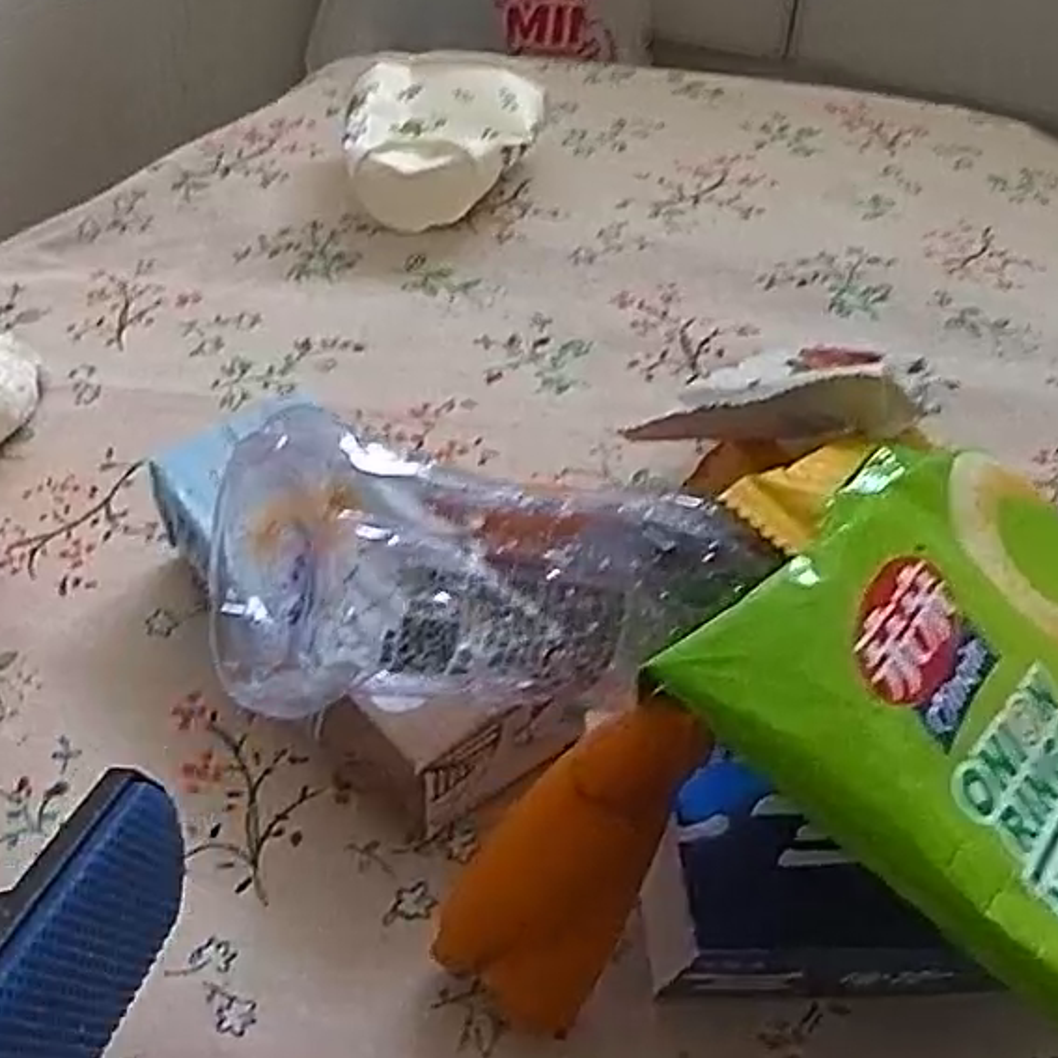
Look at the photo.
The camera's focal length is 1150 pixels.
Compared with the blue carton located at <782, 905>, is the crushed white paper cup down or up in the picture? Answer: up
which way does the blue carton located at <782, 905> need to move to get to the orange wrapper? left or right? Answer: left
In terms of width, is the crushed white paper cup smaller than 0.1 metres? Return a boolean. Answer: true
